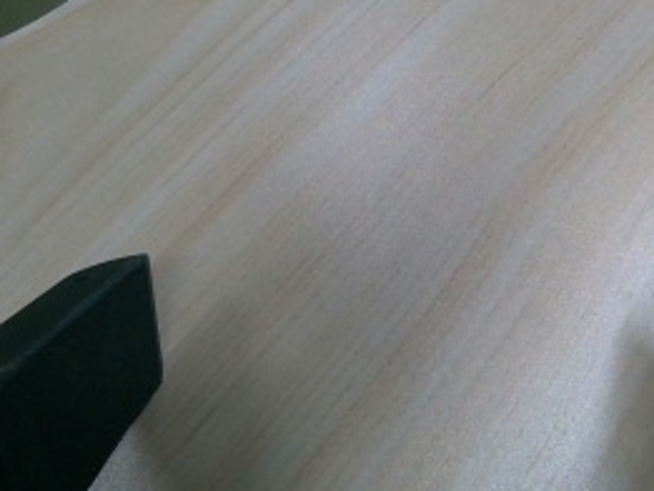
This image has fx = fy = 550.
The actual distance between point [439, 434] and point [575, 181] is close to 6.0 centimetres.
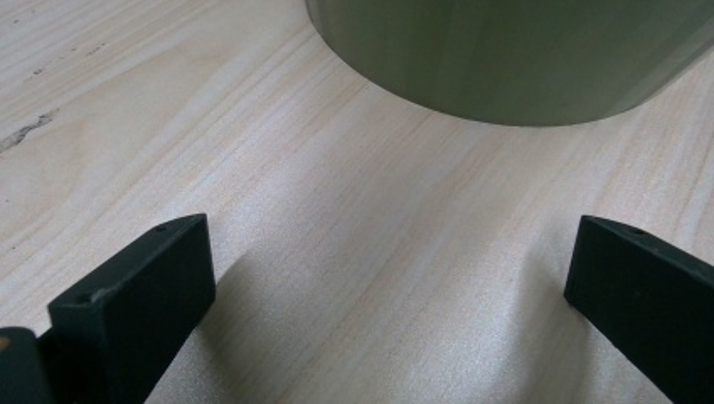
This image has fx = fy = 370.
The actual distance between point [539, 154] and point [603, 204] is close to 2.4 centimetres.
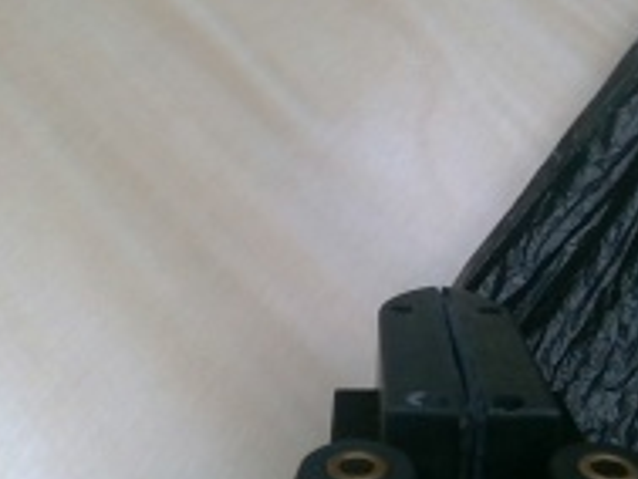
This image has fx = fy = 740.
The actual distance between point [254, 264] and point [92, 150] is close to 4.0 centimetres.
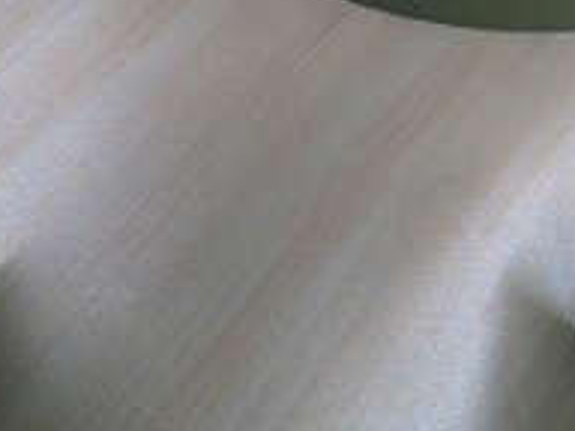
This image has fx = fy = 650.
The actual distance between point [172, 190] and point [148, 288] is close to 1.7 centimetres.
